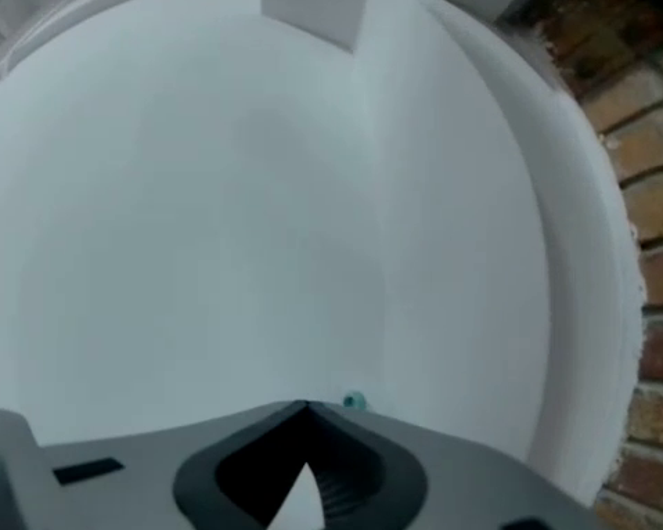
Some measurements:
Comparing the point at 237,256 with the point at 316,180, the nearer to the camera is the point at 237,256.
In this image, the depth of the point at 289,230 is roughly 0.20 m.
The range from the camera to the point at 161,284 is 0.16 m.
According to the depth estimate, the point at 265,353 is 0.17 m from the camera.
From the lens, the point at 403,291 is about 0.18 m away.
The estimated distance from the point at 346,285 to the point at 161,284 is 0.18 m.
